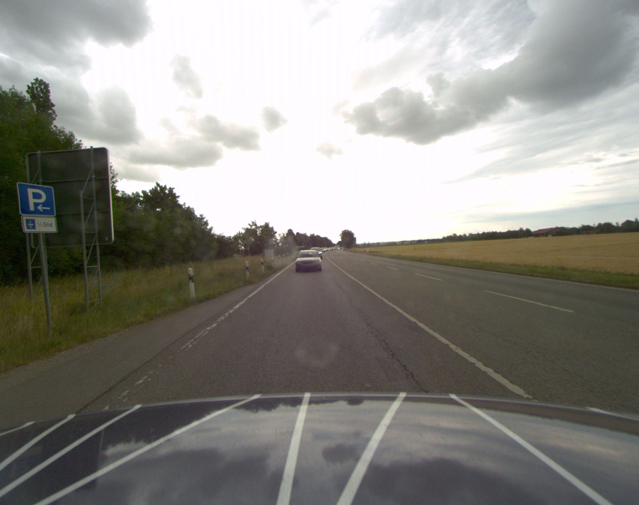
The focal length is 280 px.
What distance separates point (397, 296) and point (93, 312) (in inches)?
356

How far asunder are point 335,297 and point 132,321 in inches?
227

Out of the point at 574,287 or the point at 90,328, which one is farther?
the point at 574,287

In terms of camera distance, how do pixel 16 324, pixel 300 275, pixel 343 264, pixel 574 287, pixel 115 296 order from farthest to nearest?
1. pixel 343 264
2. pixel 300 275
3. pixel 574 287
4. pixel 115 296
5. pixel 16 324

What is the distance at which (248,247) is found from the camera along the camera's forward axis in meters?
65.4

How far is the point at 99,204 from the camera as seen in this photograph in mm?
8181

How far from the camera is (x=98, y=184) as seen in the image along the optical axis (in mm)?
8186

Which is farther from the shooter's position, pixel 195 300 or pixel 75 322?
pixel 195 300

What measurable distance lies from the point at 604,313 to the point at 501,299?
6.95ft

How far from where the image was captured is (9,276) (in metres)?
12.9

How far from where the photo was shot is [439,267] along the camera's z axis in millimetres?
19961

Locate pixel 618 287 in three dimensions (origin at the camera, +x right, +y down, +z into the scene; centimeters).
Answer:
(954, 112, 946)

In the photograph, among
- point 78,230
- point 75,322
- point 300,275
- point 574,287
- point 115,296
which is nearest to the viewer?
point 75,322

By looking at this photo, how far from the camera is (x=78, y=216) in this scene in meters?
7.58

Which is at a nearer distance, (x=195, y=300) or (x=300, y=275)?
(x=195, y=300)

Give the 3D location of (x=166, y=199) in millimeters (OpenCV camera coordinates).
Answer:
(-22029, -7546, 39499)

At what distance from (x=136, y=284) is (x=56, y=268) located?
6.85 m

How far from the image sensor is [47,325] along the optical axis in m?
5.56

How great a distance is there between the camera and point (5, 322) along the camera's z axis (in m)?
6.37

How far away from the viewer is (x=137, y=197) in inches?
1624

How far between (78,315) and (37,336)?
2421 millimetres

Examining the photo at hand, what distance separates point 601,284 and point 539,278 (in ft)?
7.71

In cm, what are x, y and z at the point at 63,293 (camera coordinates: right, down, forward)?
(-1008, 161, 1065)
